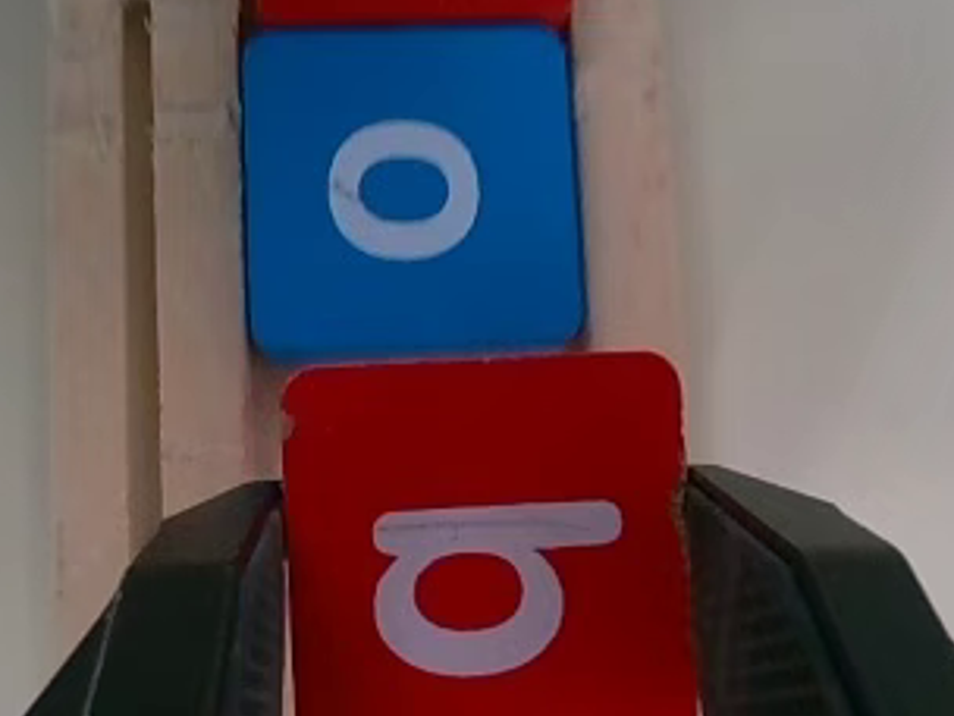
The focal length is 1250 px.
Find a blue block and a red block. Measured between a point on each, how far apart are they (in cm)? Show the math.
Blue block: pixel (409, 149), depth: about 11.8 cm
Red block: pixel (484, 541), depth: about 9.9 cm
Gap in the image plane: about 3.6 cm
Depth gap = 11.8 - 9.9 = 1.9 cm
Distance = sqrt(gap in the image plane^2 + depth gap^2) = sqrt(3.6^2 + 1.9^2) = 4.1 cm
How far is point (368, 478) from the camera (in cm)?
9.9
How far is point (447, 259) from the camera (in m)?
0.117
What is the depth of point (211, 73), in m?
0.125
